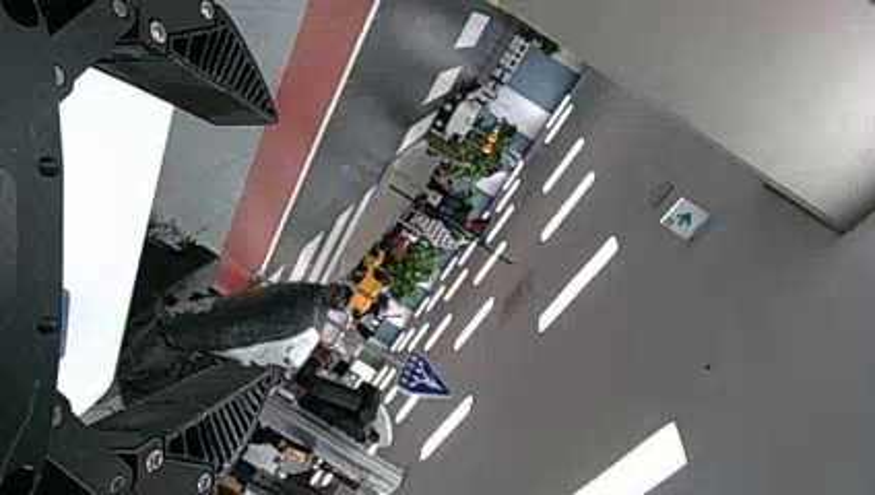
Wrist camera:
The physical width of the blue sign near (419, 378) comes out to 35.0cm.
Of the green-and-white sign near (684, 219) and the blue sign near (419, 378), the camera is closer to the green-and-white sign.
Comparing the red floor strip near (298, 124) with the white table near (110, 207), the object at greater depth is the red floor strip.
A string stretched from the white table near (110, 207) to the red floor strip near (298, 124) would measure 264.8cm.
